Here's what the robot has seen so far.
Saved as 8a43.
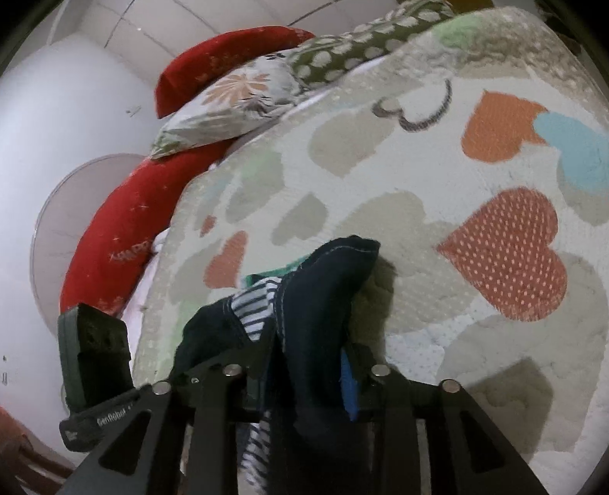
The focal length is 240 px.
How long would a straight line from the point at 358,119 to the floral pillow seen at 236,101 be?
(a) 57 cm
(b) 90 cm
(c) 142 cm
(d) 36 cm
d

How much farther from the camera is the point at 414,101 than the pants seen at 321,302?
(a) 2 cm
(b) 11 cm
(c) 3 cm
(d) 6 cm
b

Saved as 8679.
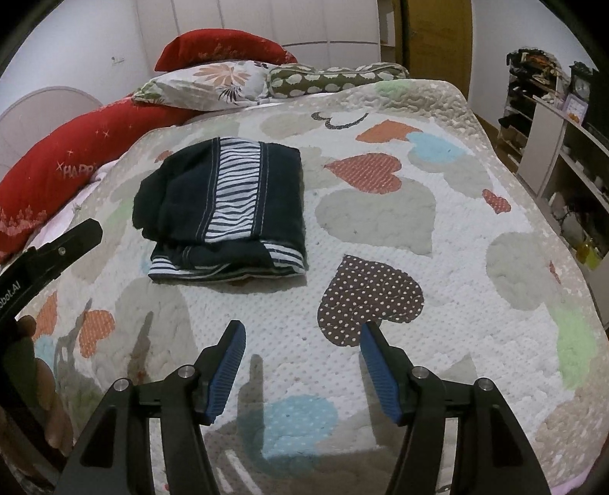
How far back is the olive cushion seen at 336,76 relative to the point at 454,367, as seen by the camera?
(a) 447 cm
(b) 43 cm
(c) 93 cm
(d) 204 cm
b

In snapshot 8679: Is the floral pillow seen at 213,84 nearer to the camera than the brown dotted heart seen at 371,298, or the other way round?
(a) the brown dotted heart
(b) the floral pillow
a

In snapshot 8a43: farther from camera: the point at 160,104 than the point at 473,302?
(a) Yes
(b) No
a

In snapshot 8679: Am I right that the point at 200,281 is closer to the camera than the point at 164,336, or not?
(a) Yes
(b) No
b

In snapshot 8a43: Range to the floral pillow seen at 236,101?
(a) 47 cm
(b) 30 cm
a

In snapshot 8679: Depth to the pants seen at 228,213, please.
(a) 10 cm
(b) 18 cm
b

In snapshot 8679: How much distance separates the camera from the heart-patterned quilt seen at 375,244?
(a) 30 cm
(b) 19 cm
b

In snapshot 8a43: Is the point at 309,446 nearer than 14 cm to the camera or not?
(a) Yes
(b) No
a

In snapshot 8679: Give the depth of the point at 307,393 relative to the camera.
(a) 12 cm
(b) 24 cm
a

